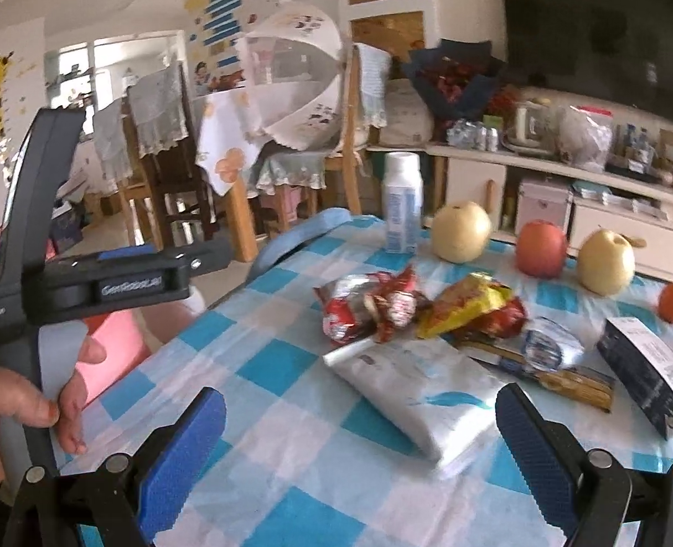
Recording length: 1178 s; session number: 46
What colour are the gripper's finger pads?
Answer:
Blue
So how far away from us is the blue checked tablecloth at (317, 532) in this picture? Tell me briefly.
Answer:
It's 156 millimetres away.
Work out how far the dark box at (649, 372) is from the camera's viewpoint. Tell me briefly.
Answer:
The camera is 180 millimetres from the dark box at (649, 372).
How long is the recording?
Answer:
The recording is 1178 s long.
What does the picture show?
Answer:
A table in a home holds wrapped snacks, fruit, a bottle and a box, with gripper jaws in the foreground.
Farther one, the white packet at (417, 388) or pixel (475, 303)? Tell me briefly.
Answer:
That would be pixel (475, 303).
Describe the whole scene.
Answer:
A table with a checked cloth holds shiny packets, round fruit, a white bottle and a dark box. A hand holds a black device at the left, and two gripper fingers reach in from the bottom. Behind are chairs, another table, and a long cabinet crowded with household items under a dark screen.
